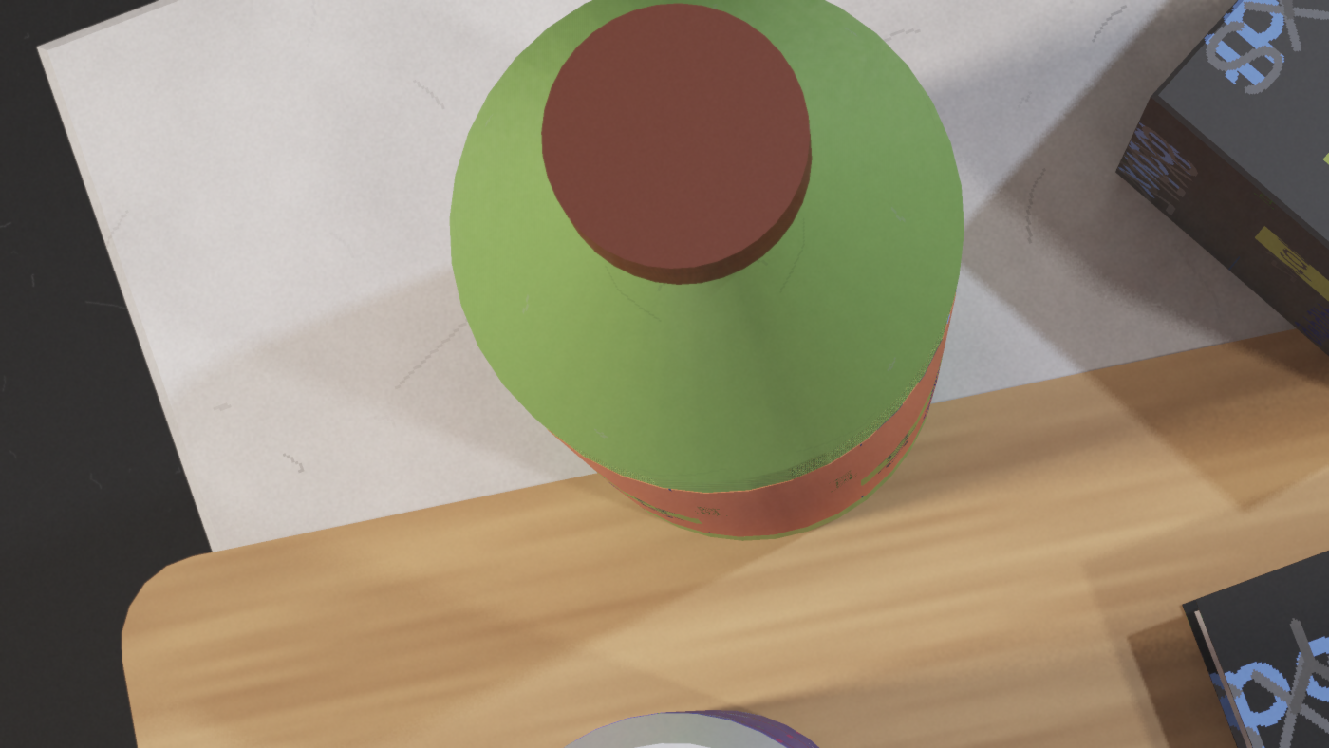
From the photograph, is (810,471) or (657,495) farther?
(657,495)

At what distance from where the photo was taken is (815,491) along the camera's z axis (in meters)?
0.451

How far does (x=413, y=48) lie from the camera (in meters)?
0.552

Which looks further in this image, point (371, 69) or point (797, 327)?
point (371, 69)

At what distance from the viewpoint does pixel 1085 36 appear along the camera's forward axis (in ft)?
1.783

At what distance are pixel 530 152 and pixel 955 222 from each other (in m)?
0.058

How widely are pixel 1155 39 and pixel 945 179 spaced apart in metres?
0.164

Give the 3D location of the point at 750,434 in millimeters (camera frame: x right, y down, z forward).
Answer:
(11, 8, 385)

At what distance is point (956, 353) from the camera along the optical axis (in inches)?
21.21

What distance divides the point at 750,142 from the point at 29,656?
1.102 metres

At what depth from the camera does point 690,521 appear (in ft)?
1.623

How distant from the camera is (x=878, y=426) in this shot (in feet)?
1.349

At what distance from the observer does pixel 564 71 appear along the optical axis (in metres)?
0.336

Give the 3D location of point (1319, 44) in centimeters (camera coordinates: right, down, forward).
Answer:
(10.3, -5.2, 47.0)

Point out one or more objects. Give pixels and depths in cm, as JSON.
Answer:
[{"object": "bottle", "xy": [714, 253], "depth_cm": 33.3}]

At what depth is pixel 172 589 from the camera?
54.3 cm

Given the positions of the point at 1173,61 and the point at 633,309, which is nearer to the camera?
the point at 633,309
